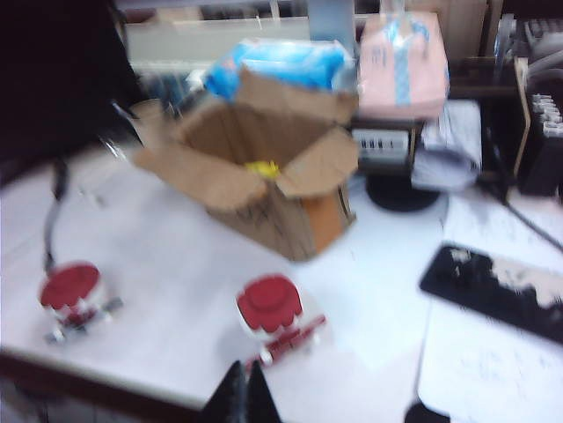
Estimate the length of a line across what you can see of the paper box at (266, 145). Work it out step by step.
True size: about 20.6 cm
Opposite edges: (225, 223), (297, 88)
Apparent size = sqrt((297 - 225)^2 + (223 - 88)^2) = 153 px
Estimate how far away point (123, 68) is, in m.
0.653
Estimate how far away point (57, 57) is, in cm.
61.5
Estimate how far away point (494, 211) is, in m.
0.530
